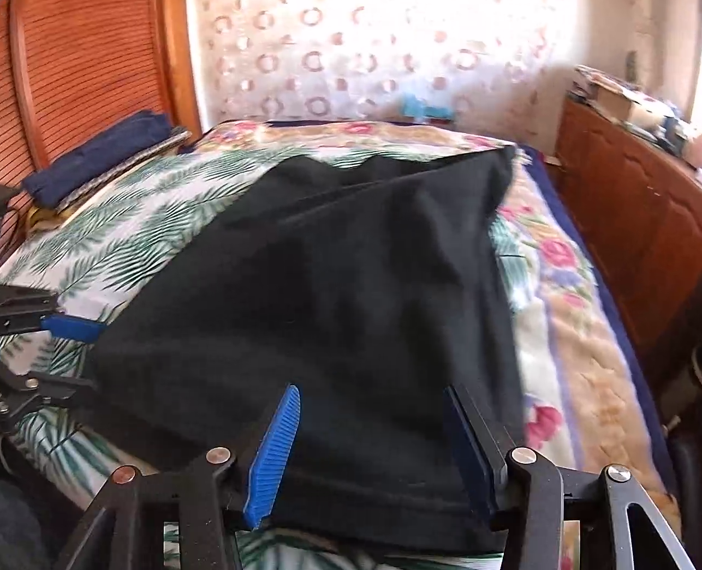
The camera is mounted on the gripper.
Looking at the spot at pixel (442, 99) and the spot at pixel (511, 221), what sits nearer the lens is the spot at pixel (511, 221).
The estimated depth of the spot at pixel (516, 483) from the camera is 63 mm.
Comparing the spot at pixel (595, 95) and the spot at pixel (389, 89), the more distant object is the spot at pixel (389, 89).
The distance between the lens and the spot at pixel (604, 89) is 1168 mm.
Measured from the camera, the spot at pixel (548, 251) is 733 mm away.
